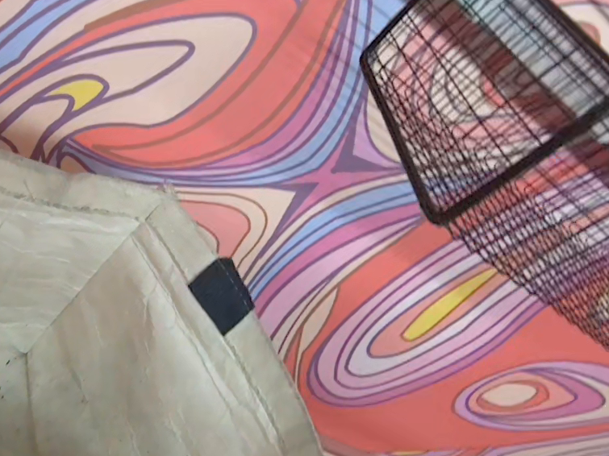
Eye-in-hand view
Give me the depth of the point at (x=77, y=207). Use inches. ~12.5 inches.
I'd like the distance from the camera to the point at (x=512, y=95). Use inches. ~18.9 inches.
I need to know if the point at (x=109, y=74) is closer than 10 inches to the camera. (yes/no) No.
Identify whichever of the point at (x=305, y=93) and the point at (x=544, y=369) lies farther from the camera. The point at (x=544, y=369).
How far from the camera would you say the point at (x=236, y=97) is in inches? ~16.6 inches.
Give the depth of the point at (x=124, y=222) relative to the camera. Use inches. ~13.6 inches.
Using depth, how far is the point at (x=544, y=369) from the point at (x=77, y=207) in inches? ~24.5 inches.
